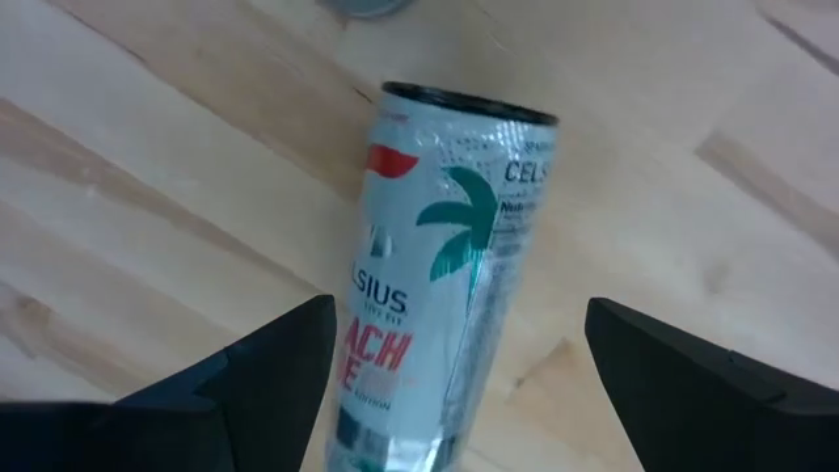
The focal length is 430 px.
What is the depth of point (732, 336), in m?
0.179
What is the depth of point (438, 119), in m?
0.108
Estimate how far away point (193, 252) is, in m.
0.196
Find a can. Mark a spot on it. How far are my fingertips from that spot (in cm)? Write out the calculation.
Where the fingertips would meet: pixel (462, 314), depth ≈ 11.0 cm
Can: pixel (462, 150), depth ≈ 10.8 cm
Ahead = object depth − fingertip depth = 10.8 − 11.0 = -0.2 cm
Right of the fingertips ≈ 0.0 cm
Down from the fingertips ≈ -4.2 cm
Total distance = √(ahead² + right² + down²) = √((-0.2)² + 0.0² + (-4.2)²) = 4.2 cm
